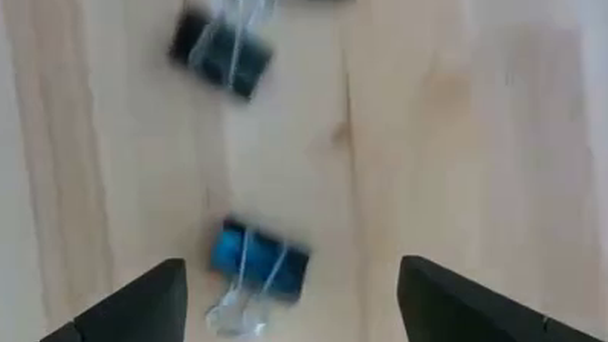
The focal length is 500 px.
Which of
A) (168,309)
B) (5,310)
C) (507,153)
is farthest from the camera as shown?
(507,153)

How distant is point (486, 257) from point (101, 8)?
0.534 ft

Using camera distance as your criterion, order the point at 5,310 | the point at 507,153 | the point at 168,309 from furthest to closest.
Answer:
the point at 507,153, the point at 5,310, the point at 168,309

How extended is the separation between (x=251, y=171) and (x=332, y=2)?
0.066m

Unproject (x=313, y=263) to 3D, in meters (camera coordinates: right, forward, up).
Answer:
(0.003, 0.177, -0.033)

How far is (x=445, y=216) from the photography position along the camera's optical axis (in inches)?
7.23

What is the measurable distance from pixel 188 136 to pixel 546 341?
131 mm

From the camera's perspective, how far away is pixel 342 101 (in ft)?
0.593

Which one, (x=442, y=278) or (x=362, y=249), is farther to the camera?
(x=362, y=249)

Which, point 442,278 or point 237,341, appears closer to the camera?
point 442,278

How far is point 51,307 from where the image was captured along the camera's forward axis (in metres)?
0.165

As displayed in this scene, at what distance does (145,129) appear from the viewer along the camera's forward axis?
0.563ft

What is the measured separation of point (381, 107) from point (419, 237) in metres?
0.048

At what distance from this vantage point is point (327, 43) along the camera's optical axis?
0.181m

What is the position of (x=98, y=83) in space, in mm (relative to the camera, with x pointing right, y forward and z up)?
(-72, 170, 31)

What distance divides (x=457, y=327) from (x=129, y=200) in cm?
12.2

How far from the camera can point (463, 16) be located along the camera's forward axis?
7.39 inches

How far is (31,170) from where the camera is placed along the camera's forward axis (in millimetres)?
166

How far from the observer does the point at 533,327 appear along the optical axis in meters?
0.077

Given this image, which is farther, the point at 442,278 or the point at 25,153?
the point at 25,153

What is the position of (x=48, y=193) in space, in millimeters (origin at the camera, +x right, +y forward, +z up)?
(-89, 166, -8)

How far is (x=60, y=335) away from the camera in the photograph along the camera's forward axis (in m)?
0.066

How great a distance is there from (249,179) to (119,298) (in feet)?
0.323
